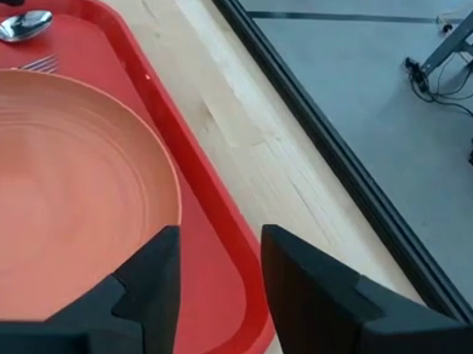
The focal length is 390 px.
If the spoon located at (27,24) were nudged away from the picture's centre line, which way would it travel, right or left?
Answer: Left.
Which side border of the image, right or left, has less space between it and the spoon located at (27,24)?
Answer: Left.
